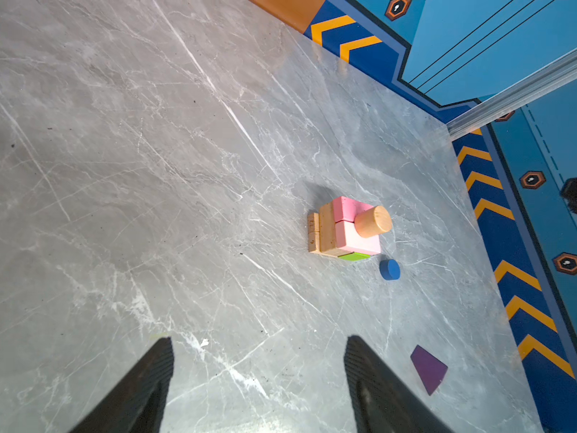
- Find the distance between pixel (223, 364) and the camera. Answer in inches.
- About 9.1 inches
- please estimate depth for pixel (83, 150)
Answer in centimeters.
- About 20.7 centimeters
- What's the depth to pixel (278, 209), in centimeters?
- About 32.2 centimeters
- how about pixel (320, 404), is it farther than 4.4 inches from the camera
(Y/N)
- Y
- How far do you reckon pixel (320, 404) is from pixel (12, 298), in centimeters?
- About 30.1 centimeters
